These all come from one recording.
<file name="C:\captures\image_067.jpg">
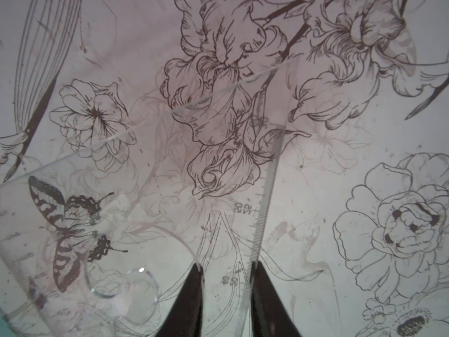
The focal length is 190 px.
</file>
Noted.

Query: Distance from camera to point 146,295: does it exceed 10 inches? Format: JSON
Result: {"result": false}
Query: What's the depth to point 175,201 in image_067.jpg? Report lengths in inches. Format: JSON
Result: {"result_in": 5.7}
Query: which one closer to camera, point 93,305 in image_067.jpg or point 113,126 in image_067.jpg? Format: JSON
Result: {"result": "point 113,126 in image_067.jpg"}
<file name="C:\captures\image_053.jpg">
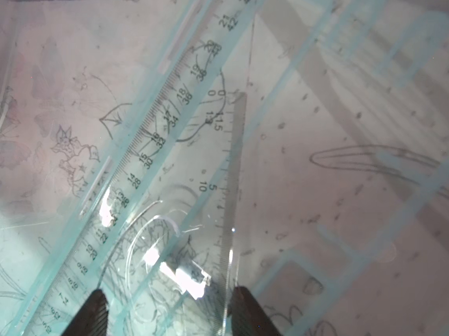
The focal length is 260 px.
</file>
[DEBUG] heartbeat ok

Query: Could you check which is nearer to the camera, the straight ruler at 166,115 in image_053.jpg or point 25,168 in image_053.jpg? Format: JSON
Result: {"result": "straight ruler at 166,115 in image_053.jpg"}
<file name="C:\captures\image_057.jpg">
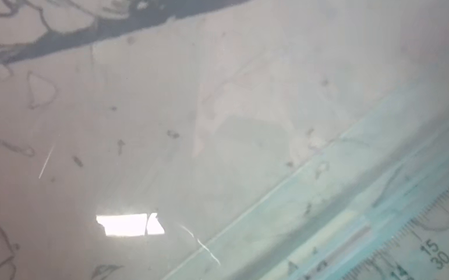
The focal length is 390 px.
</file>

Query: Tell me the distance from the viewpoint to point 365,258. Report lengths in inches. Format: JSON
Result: {"result_in": 4.5}
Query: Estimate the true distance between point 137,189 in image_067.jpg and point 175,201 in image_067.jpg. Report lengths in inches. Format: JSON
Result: {"result_in": 1.2}
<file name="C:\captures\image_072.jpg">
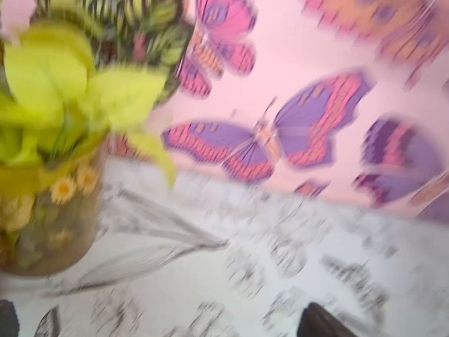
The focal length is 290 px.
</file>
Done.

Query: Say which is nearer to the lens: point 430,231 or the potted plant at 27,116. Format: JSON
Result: {"result": "potted plant at 27,116"}
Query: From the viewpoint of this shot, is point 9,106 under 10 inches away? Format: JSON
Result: {"result": true}
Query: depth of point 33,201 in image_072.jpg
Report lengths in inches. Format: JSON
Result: {"result_in": 8.9}
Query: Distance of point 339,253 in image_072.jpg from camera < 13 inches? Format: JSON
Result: {"result": false}
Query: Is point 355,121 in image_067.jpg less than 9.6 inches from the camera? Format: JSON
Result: {"result": true}
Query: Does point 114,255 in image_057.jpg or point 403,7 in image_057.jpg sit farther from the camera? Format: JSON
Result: {"result": "point 403,7 in image_057.jpg"}
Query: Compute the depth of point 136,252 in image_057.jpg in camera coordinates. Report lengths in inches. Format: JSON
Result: {"result_in": 3.6}
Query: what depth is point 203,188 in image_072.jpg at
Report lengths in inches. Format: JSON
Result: {"result_in": 19.4}
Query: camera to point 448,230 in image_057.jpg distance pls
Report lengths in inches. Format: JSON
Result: {"result_in": 4.8}
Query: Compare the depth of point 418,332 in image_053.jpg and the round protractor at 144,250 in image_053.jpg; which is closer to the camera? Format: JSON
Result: {"result": "point 418,332 in image_053.jpg"}
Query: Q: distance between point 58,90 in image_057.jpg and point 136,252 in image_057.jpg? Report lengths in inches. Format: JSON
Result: {"result_in": 1.6}
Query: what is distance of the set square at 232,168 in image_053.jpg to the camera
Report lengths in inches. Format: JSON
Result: {"result_in": 4.4}
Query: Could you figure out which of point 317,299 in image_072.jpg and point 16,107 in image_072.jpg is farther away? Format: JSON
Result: {"result": "point 317,299 in image_072.jpg"}
